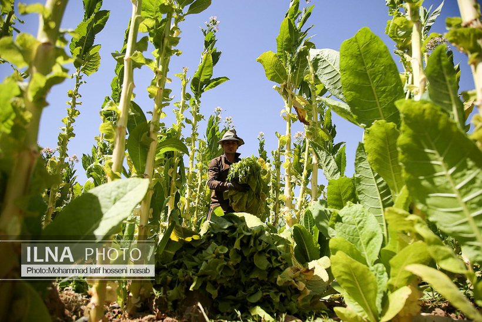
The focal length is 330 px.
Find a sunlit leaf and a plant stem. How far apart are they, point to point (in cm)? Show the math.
Sunlit leaf: pixel (370, 78), depth ≈ 124.5 cm
Plant stem: pixel (314, 132), depth ≈ 253.1 cm
Difference across the image ≈ 12.0 cm
Depth difference = 253.1 − 124.5 = 128.6 cm
Distance = √(difference across the image² + depth difference²) = √(12.0² + 128.6²) = 129.2 cm
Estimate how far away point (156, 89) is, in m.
1.49
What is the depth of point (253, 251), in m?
1.65
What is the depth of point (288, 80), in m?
2.85
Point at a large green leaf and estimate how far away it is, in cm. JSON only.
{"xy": [99, 211], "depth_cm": 100.1}
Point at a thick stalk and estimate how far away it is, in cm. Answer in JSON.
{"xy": [152, 158], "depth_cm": 143.3}
